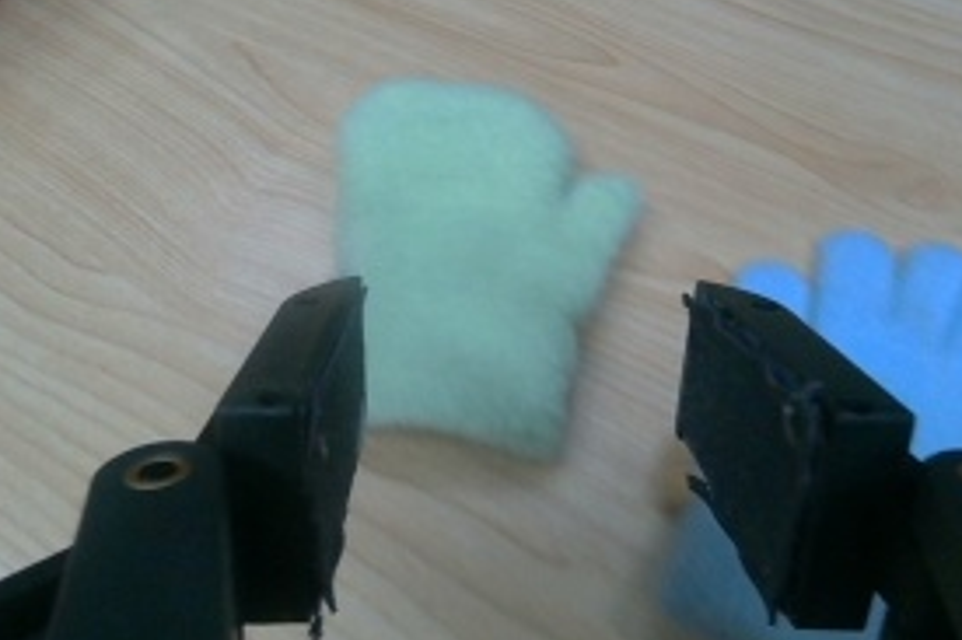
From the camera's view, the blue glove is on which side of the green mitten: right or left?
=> right
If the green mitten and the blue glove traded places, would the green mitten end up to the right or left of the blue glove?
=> right
